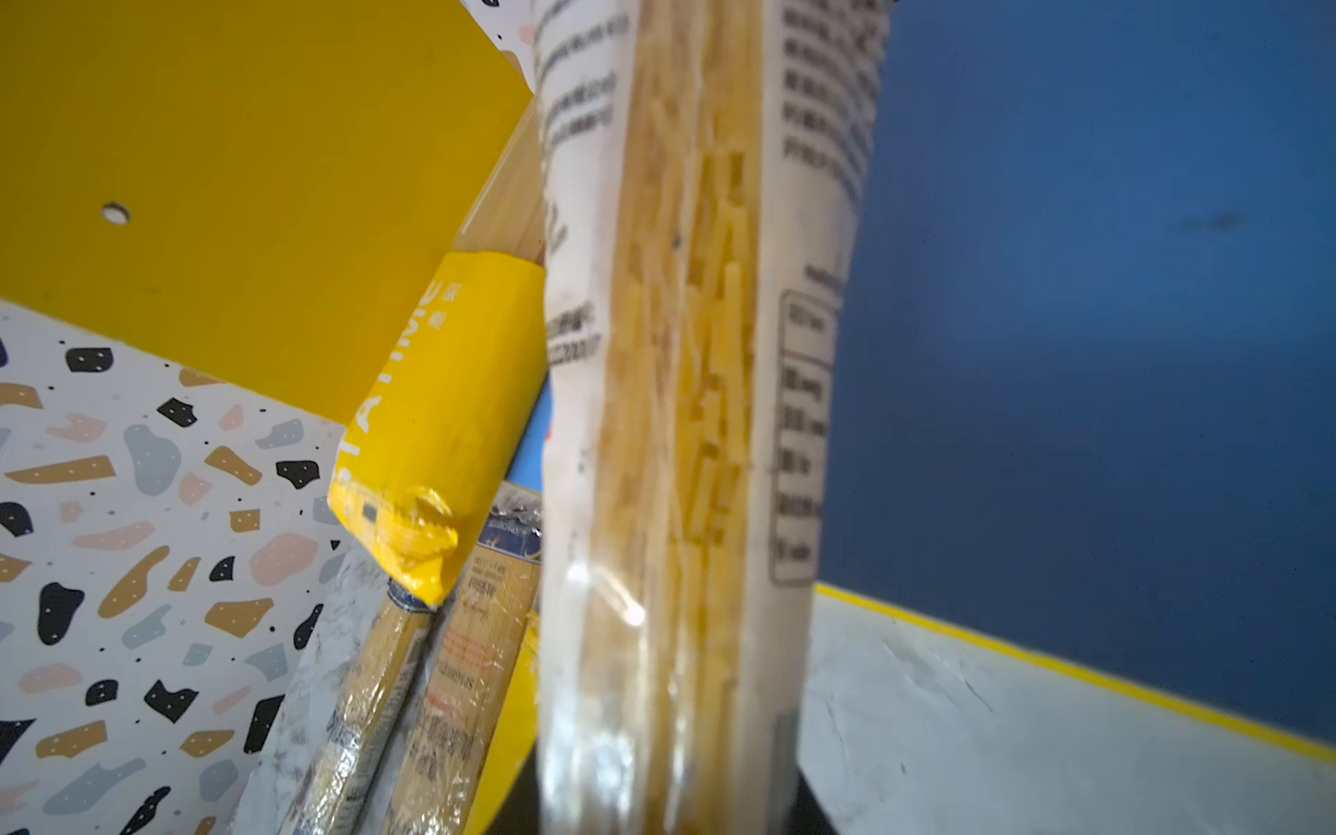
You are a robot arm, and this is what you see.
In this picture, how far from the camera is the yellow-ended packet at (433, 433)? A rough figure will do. Roughly 18cm.
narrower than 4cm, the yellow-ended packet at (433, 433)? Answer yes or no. No.
